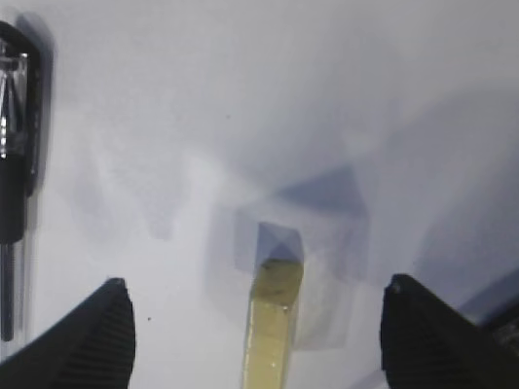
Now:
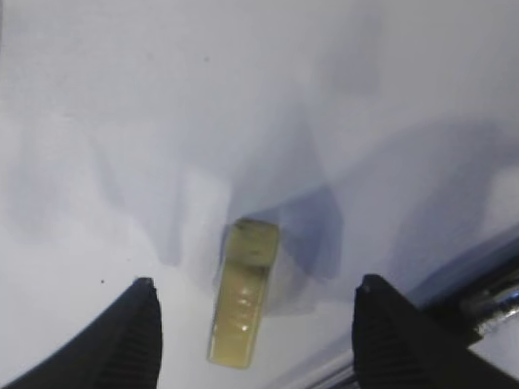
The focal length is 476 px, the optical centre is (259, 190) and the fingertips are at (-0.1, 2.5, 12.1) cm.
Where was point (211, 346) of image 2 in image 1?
[244, 381]
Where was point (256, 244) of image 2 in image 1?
[281, 283]
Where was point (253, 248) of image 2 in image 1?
[277, 287]
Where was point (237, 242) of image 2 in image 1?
[263, 283]
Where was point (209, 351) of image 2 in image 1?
[242, 386]
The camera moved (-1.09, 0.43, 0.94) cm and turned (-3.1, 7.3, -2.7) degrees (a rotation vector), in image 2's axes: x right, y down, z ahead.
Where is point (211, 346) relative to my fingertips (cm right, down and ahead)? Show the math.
Same point in image 1: (244, 381)
Lens distortion: small
Corrected for the turn = (244, 381) rotated by (3.1, -7.3, 2.7) degrees = (175, 352)
Disparity in x = 175 - 211 = -36 px
Pixels from centre = 175 - 259 = -84 px
Depth = (focal length * move right - pixels from centre * move ahead) / disparity = (476 * (-1.09) - (-84) * 0.94) / (-36) = (-518.84 - (-78.96)) / (-36) = -439.88 / (-36) = 12.2 cm
Right of the camera = (x - centre x) * depth / focal length = (211 - 259) * 12.2 / 476 = -1.2 cm
Down from the camera = (y - centre y) * depth / focal length = (346 - 190) * 12.2 / 476 = 4.0 cm
Offset = (right, down, depth) - fingertips = (-1.2, 4.0, 12.2) - (-0.1, 2.5, 12.1) = (-1.1, 1.5, 0.1) cm
Between the fingers? maybe
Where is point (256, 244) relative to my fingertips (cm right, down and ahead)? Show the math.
Same point in image 1: (281, 283)
Lens distortion: small
Corrected for the turn = (281, 283) rotated by (3.1, -7.3, 2.7) degrees = (217, 256)
Disparity in x = 217 - 256 = -39 px
Pixels from centre = 217 - 259 = -42 px
Depth = (focal length * move right - pixels from centre * move ahead) / disparity = (476 * (-1.09) - (-42) * 0.94) / (-39) = (-518.84 - (-39.48)) / (-39) = -479.36 / (-39) = 12.3 cm
Right of the camera = (x - centre x) * depth / focal length = (256 - 259) * 12.3 / 476 = -0.1 cm
Down from the camera = (y - centre y) * depth / focal length = (244 - 190) * 12.3 / 476 = 1.4 cm
Offset = (right, down, depth) - fingertips = (-0.1, 1.4, 12.3) - (-0.1, 2.5, 12.1) = (0.0, -1.1, 0.2) cm
Between the fingers? maybe
